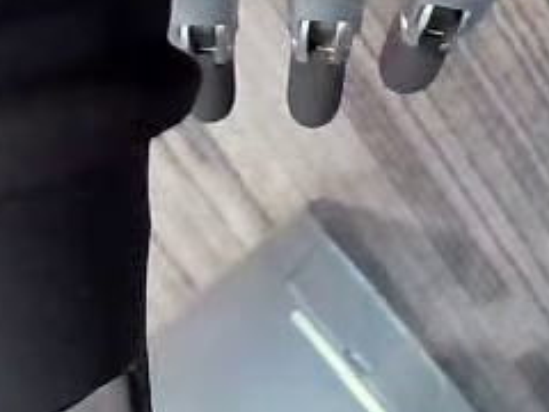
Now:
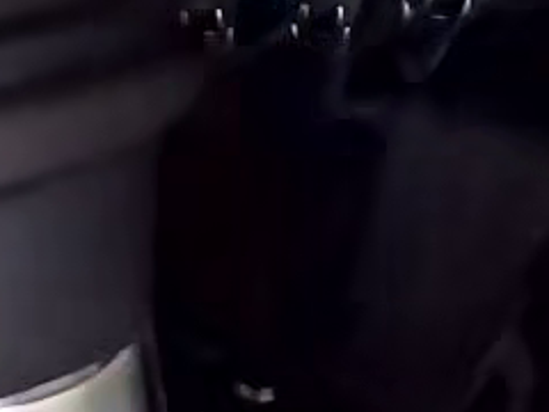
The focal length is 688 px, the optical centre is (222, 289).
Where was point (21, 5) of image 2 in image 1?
on the gripper
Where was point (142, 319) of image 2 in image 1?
on the gripper
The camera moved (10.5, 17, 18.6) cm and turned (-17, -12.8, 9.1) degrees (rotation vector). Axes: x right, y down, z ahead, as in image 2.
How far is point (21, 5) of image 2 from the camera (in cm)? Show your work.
Same point in image 1: it moves with the camera, so can't triangulate
Depth by eye ≈ 4.9 cm
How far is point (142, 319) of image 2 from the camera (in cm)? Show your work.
Same point in image 1: it moves with the camera, so can't triangulate
Depth by eye ≈ 7.3 cm
